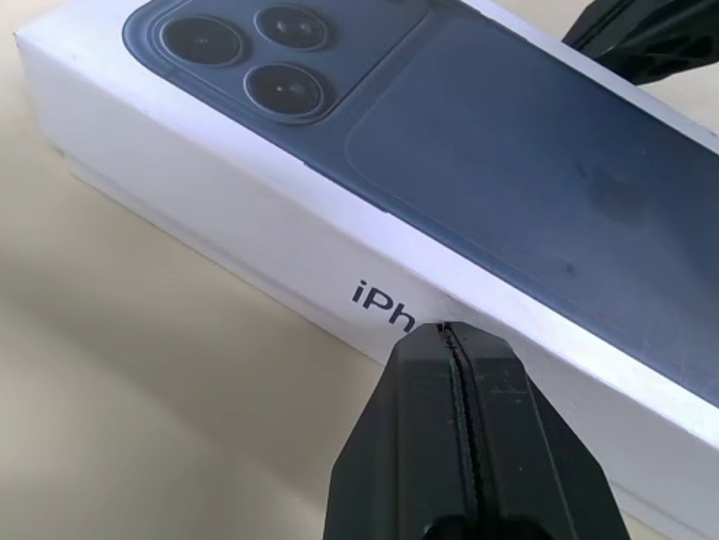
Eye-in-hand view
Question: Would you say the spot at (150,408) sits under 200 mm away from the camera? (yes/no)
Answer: Yes.

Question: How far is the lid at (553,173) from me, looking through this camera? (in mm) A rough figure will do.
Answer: 113

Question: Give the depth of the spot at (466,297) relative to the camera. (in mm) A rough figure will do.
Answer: 92

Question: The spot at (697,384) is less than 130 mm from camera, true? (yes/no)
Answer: Yes.

